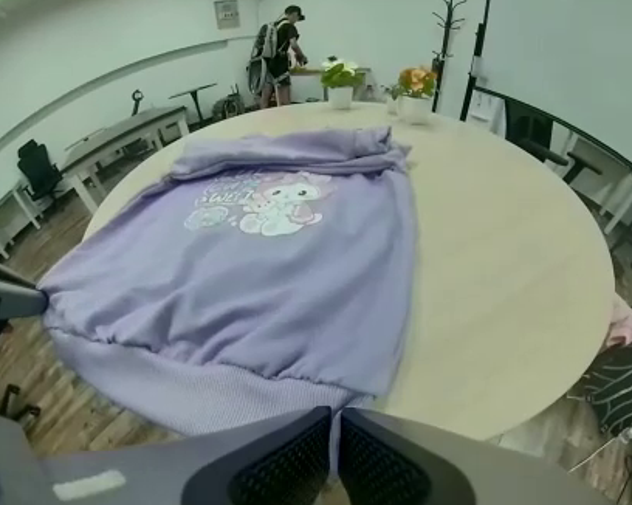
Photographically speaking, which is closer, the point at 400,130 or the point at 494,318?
the point at 494,318

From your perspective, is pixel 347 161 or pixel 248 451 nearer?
pixel 248 451

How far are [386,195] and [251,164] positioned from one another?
212 millimetres

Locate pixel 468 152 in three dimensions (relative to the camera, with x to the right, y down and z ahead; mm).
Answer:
(311, -222, 428)

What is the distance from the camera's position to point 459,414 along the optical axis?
0.11 meters

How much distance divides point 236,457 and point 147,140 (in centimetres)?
480.1

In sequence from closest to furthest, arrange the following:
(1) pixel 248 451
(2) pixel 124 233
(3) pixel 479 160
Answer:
(1) pixel 248 451, (2) pixel 124 233, (3) pixel 479 160

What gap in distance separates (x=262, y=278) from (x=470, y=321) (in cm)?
16.9

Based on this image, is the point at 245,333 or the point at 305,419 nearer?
the point at 305,419

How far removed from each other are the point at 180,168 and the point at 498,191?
49.8 cm

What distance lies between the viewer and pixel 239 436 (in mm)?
69

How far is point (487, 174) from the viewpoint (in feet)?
1.15

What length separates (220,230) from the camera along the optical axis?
0.25 m

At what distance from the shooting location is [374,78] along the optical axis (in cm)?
297.7

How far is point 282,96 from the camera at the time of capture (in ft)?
10.11

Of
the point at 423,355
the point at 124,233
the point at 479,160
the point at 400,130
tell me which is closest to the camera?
the point at 423,355

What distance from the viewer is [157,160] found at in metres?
0.51

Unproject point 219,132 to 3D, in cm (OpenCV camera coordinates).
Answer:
(-26.3, -33.0, 60.7)

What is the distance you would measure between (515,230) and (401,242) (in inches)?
6.79

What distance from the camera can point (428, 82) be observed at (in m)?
0.49

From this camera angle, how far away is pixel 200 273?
0.659 feet

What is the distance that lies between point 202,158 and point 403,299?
0.35 meters

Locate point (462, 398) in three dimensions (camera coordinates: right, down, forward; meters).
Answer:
(0.092, 0.090, 0.113)
